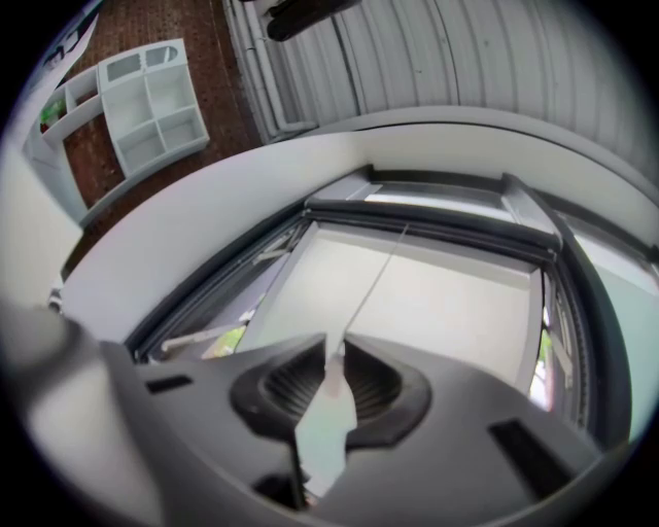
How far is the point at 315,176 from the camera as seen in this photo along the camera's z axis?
2.293 feet

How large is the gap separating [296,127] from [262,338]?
5.462 feet

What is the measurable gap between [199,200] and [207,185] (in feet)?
0.159

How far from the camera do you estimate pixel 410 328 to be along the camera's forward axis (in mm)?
350

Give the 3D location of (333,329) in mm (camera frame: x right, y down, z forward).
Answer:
(3, 208, 426)

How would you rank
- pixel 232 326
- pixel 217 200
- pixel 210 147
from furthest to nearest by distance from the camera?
1. pixel 210 147
2. pixel 232 326
3. pixel 217 200

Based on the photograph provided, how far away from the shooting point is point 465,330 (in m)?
0.288

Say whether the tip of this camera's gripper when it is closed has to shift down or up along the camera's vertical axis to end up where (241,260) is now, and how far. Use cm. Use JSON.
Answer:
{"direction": "up", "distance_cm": 4.5}

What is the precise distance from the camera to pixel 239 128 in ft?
3.812

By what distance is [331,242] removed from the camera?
2.008 ft

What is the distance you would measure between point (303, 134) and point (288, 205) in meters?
1.190

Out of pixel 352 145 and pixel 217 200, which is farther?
pixel 352 145

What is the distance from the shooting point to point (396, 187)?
981 mm

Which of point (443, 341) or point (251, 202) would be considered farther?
point (251, 202)

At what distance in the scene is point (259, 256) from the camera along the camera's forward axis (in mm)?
495

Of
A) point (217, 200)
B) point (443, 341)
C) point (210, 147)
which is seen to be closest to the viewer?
point (443, 341)

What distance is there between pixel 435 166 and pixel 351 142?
1.813 feet

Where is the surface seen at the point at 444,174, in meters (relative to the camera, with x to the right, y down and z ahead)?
(0.698, -0.524, 0.771)

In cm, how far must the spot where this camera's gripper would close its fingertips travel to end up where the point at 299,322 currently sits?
41.5

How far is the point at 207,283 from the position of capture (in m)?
0.377

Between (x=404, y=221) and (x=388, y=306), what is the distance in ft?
0.779

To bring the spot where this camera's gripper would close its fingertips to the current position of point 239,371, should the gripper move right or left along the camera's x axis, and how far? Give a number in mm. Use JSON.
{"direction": "left", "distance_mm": 32}

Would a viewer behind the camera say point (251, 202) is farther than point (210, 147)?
No

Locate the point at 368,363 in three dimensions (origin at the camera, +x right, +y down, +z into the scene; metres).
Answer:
(0.022, 0.064, 0.082)

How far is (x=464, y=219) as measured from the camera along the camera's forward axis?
1.012 ft

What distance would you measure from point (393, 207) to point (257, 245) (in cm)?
43.4

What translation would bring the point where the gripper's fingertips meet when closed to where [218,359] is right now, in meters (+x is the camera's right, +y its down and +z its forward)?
(-0.046, -0.005, -0.051)
